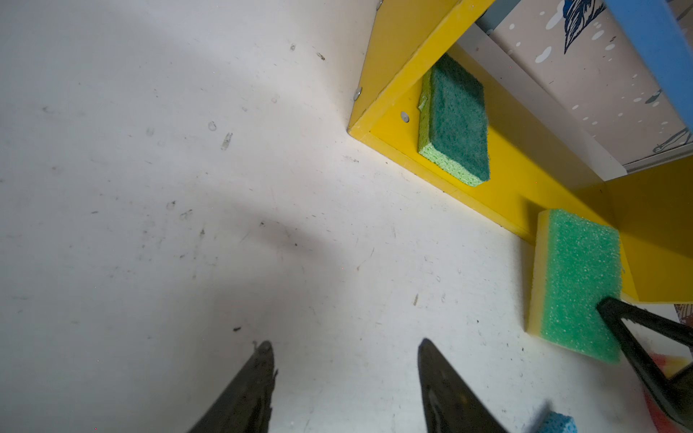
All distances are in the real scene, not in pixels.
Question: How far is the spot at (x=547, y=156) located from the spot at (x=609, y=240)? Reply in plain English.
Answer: The distance of the spot at (x=547, y=156) from the spot at (x=609, y=240) is about 13.7 cm.

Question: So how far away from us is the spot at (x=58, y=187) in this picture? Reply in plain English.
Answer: In camera coordinates, the spot at (x=58, y=187) has a depth of 10.1 cm.

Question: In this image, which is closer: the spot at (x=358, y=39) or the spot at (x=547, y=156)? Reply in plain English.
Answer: Of the spot at (x=547, y=156) and the spot at (x=358, y=39), the one nearer the lens is the spot at (x=358, y=39).

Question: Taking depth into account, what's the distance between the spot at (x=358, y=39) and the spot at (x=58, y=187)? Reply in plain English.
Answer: distance from the spot at (x=358, y=39) to the spot at (x=58, y=187) is roughly 23.2 cm

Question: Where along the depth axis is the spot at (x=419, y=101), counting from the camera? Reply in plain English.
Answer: From the viewpoint of this photo, the spot at (x=419, y=101) is 22.4 cm away.

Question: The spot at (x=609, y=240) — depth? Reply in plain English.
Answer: The spot at (x=609, y=240) appears at a camera distance of 24.1 cm.

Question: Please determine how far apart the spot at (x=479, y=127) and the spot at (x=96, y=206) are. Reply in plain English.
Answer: Measured point to point, the spot at (x=479, y=127) and the spot at (x=96, y=206) are 27.4 cm apart.

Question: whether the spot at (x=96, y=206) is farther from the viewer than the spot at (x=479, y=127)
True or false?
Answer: false

